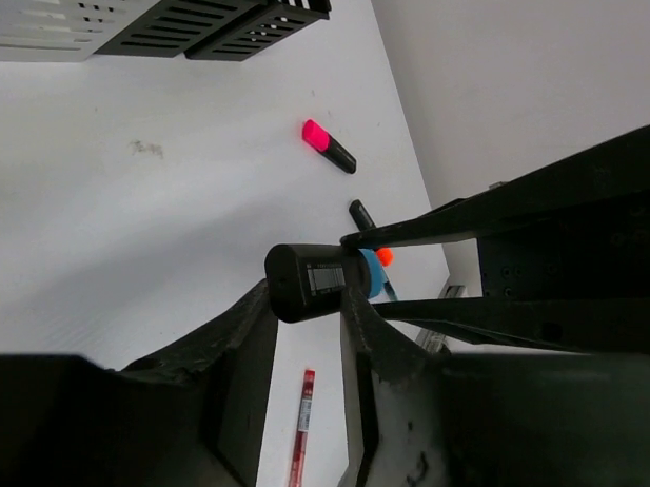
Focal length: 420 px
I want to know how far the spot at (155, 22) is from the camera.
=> 26.7 cm
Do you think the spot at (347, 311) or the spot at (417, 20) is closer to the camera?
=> the spot at (347, 311)
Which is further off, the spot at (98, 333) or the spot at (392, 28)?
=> the spot at (392, 28)
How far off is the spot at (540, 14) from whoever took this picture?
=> 65.1 cm
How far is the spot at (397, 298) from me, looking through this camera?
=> 62.4 cm
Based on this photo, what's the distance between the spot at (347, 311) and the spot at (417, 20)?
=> 77.5 cm
